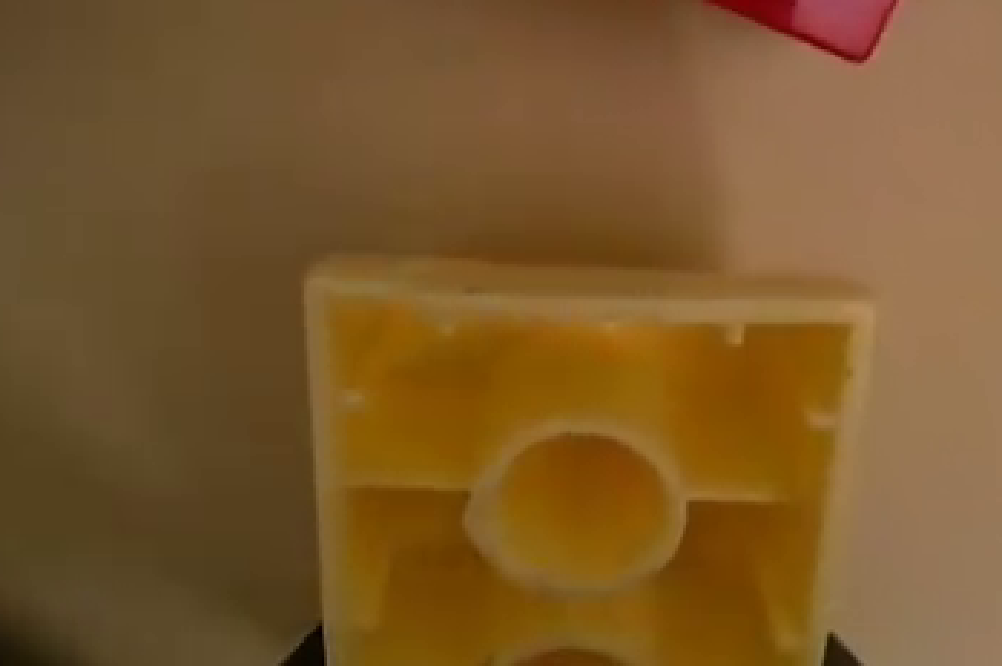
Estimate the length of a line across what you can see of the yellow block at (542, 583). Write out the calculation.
Real span ≈ 3.3 cm
Edge pixels: (320, 575), (825, 594)
Span in pixels = sqrt((825 - 320)^2 + (594 - 575)^2) = 505 px
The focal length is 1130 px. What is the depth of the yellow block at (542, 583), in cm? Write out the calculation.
Distance from the camera = focal length * real span / span in pixels = 1130 * 3.3 / 505 = 7.4 cm
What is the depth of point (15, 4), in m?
0.084
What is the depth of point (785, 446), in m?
0.072
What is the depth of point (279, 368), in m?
0.094
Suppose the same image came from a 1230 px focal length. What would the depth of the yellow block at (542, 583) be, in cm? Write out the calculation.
Distance from the camera = focal length * real span / span in pixels = 1230 * 3.3 / 505 = 8.0 cm
